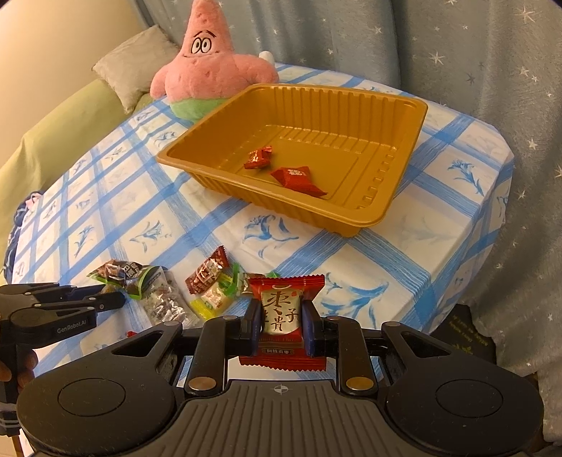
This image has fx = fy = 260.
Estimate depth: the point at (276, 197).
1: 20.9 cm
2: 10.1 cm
1
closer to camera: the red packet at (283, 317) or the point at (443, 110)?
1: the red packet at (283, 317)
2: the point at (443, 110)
1
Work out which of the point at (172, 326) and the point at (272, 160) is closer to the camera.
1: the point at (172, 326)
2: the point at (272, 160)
1
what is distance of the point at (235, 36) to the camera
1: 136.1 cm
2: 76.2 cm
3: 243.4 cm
2
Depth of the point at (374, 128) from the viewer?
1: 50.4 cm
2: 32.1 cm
2
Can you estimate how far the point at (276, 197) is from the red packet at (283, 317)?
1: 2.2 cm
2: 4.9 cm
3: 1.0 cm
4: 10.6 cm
4
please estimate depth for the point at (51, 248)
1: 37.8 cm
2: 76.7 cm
1
